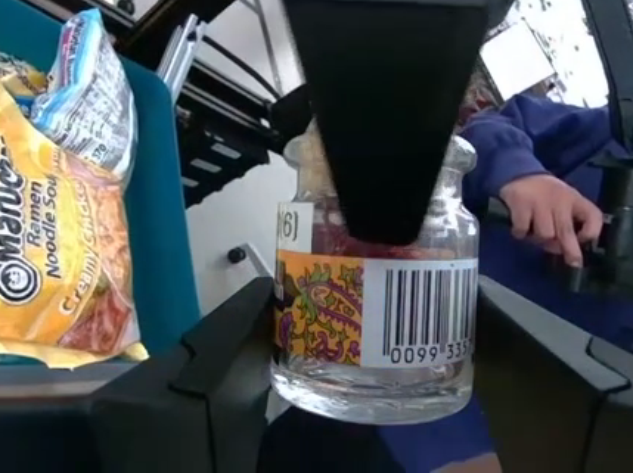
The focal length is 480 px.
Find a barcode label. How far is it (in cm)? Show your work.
Location: (375, 327)
Edges: (419, 261), (419, 366)
Span in the image = 366 - 261 = 105 px
True span ≈ 1.8 cm
Distance from the camera = focal length · true span / span in the image = 480 · 1.8 / 105 = 8.2 cm
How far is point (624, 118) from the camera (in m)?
0.379
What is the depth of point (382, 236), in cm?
7.7
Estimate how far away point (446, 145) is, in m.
0.066
